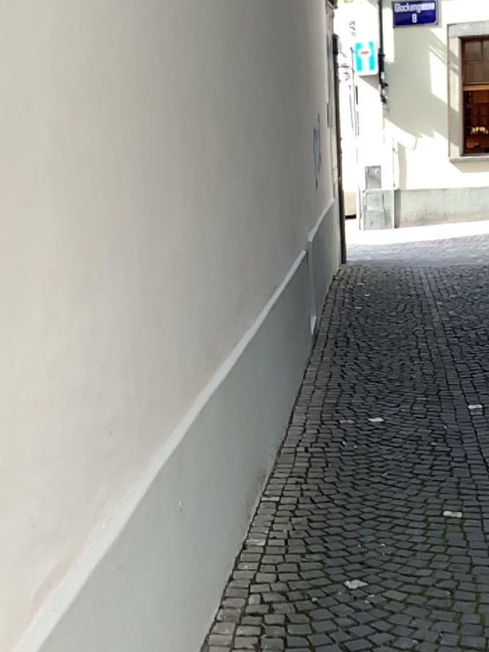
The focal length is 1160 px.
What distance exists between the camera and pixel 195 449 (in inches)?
144

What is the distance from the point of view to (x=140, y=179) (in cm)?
314

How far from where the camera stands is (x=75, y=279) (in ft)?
8.24

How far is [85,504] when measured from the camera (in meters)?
2.51

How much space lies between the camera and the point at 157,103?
11.1ft

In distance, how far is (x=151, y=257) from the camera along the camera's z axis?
3.26 metres

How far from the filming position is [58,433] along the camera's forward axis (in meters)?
2.35

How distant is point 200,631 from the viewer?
3.56 meters

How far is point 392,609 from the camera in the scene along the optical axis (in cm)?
384
